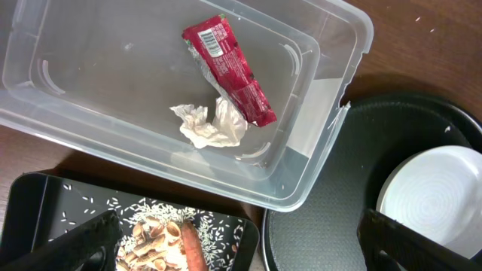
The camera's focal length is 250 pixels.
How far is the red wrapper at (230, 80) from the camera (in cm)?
27.9
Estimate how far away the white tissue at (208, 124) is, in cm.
28.9
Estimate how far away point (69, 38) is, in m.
0.269
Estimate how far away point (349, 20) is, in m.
0.206
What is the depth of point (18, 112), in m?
0.228
